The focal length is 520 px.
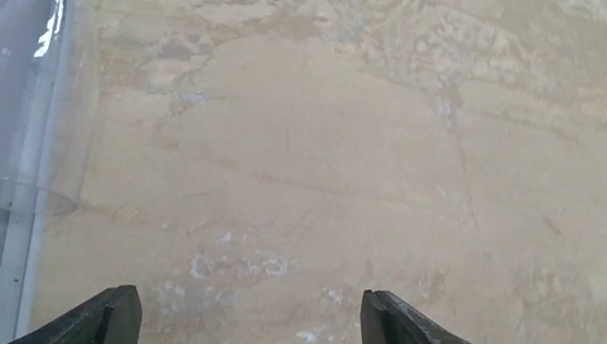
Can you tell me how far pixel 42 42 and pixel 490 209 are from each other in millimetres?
260

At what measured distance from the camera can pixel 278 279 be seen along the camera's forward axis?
259mm

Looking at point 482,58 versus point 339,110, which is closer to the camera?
point 339,110

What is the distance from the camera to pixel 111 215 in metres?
0.248

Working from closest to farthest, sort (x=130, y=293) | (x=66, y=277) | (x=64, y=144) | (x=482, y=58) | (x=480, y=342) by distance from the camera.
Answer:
1. (x=130, y=293)
2. (x=66, y=277)
3. (x=64, y=144)
4. (x=480, y=342)
5. (x=482, y=58)

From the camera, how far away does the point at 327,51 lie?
0.318m

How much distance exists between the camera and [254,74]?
29.9cm

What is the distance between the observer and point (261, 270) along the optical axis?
258 millimetres

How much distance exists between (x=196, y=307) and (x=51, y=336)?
0.490 ft

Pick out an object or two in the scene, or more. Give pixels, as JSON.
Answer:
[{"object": "clear glass", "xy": [23, 91]}]

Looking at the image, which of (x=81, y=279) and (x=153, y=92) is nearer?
(x=81, y=279)

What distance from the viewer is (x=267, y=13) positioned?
1.039 feet

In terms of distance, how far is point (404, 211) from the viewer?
29.3cm

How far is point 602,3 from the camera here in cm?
40.1

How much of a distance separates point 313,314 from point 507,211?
0.445ft

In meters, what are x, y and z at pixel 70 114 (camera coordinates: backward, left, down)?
(-0.260, 0.118, -0.029)

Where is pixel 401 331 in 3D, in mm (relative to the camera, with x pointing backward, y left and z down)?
(-105, -20, 33)

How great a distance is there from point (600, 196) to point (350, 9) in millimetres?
196
